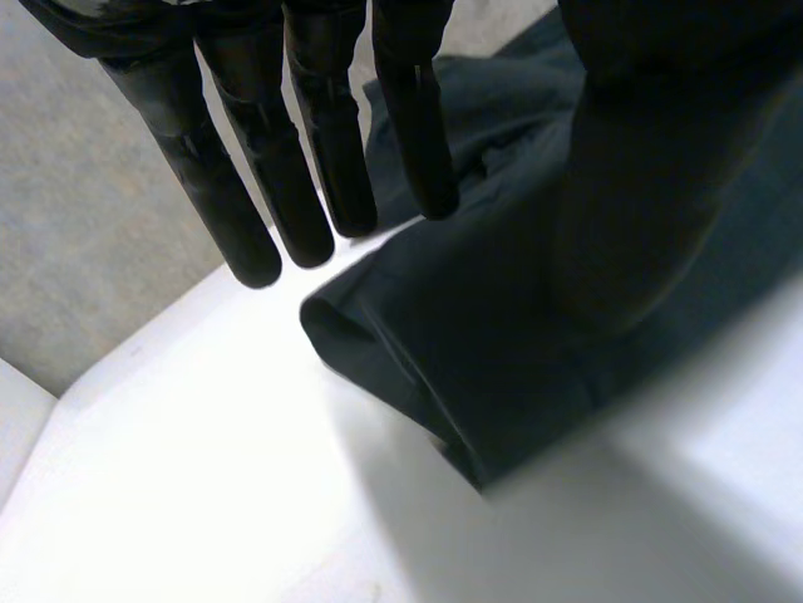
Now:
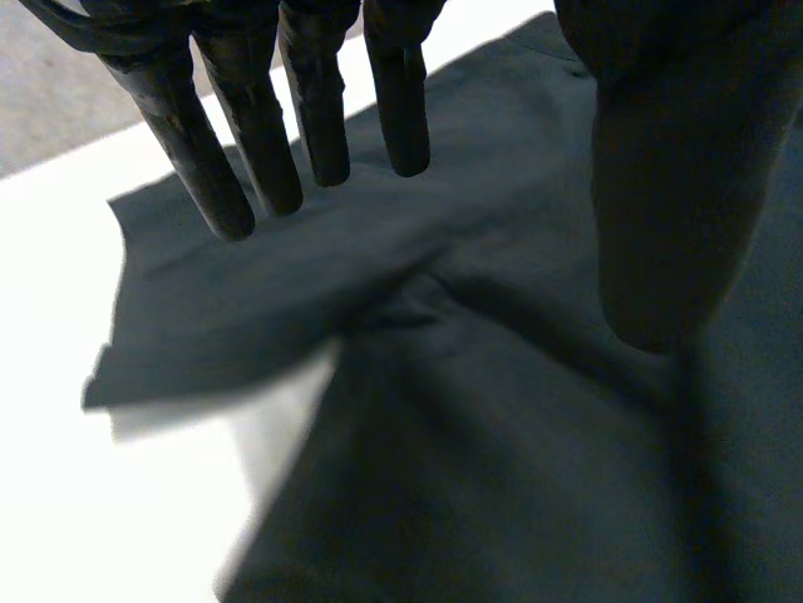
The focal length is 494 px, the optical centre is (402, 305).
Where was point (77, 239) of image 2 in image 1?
[277, 320]
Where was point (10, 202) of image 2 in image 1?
[206, 303]
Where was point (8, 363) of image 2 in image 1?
[245, 471]
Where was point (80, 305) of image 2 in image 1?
[305, 389]
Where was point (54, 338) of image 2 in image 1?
[287, 433]
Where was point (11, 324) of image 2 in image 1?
[237, 424]
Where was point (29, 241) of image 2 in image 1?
[232, 334]
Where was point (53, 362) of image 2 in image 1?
[295, 463]
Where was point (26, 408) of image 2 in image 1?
[282, 531]
